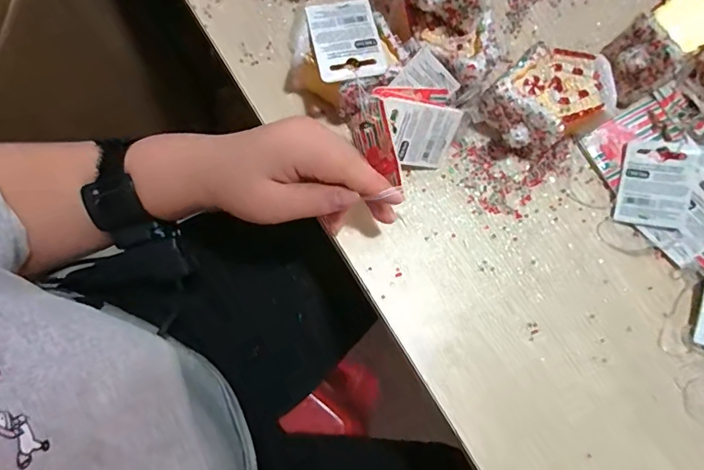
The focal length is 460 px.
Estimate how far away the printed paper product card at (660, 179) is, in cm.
32.9
